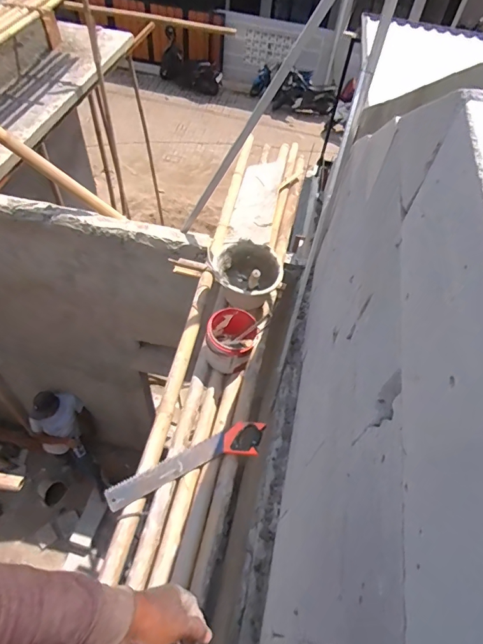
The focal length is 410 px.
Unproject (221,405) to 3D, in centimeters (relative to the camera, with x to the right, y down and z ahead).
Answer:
(-7.3, 30.4, 148.1)

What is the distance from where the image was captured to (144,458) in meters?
1.341

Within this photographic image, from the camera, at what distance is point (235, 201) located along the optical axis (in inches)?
81.85

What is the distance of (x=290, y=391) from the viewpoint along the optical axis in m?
1.547

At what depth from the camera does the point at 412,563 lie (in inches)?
13.78

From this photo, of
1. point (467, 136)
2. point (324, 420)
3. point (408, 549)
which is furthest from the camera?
point (324, 420)

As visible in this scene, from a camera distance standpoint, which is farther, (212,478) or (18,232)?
(18,232)

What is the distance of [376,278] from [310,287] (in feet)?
3.698

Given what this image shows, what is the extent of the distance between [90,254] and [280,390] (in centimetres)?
122.0

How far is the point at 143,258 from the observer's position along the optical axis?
2173 mm

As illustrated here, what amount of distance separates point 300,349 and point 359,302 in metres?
0.839

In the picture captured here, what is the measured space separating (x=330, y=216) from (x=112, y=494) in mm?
1351

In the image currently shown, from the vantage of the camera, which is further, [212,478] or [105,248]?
[105,248]

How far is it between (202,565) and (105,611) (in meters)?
0.880

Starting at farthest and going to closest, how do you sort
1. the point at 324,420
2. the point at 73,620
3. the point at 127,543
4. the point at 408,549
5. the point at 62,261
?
the point at 62,261 → the point at 127,543 → the point at 324,420 → the point at 73,620 → the point at 408,549

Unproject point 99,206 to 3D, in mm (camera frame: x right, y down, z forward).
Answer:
(-786, -638, 2253)

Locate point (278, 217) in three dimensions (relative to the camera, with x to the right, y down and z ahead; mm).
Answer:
(182, -517, 2025)

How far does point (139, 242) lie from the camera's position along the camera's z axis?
6.633 feet

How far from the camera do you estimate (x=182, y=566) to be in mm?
1193

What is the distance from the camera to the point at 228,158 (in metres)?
1.654

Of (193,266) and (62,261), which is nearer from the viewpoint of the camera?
(193,266)

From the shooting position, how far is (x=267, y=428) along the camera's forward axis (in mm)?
1532

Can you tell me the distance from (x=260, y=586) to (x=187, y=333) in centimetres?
89.2
